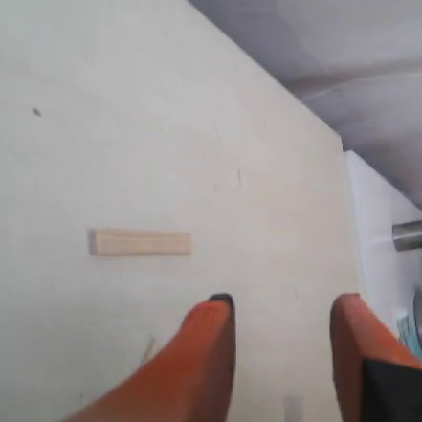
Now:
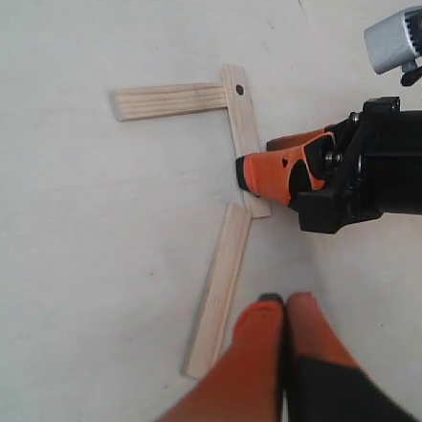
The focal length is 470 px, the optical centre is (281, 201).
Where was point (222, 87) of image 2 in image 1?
[174, 238]
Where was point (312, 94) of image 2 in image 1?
[235, 250]
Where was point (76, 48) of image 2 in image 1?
[76, 190]
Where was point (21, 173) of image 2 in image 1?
[10, 288]
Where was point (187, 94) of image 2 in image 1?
[146, 238]
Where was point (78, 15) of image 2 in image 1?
[84, 164]
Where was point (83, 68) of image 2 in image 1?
[77, 207]
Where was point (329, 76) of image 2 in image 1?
[250, 237]
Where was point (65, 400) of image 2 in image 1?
out of view
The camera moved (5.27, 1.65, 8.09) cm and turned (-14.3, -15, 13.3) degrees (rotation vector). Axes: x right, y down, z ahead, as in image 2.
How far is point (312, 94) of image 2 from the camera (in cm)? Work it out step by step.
Match in image 1: (235, 250)
Lens distortion: small
With the camera's turn undone = (235, 250) rotated by (14.3, 15, -13.3) degrees = (357, 127)
Disparity in x = 357 - 312 = 45 px
Pixels from centre = 357 - 281 = 76 px
Depth = (focal length · move right - pixels from centre · move ahead) / disparity = (470 · 5.27 - 76 · 8.09) / 45 = (2476.9 - 614.84) / 45 = 1862.06 / 45 = 41.4 cm
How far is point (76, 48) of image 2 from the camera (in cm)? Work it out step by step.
Match in image 1: (76, 190)
Lens distortion: small
With the camera's turn undone = (76, 190) rotated by (14.3, 15, -13.3) degrees = (196, 107)
Disparity in x = 196 - 76 = 120 px
Pixels from centre = 196 - 281 = -85 px
Depth = (focal length · move right - pixels from centre · move ahead) / disparity = (470 · 5.27 - (-85) · 8.09) / 120 = (2476.9 - (-687.65)) / 120 = 3164.55 / 120 = 26.4 cm
